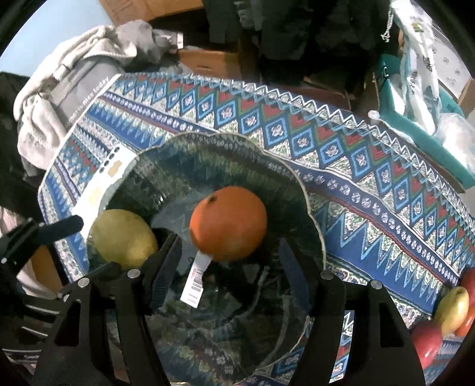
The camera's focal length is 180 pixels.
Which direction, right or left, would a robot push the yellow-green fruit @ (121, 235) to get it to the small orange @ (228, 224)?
Right
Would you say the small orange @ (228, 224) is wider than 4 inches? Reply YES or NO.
NO
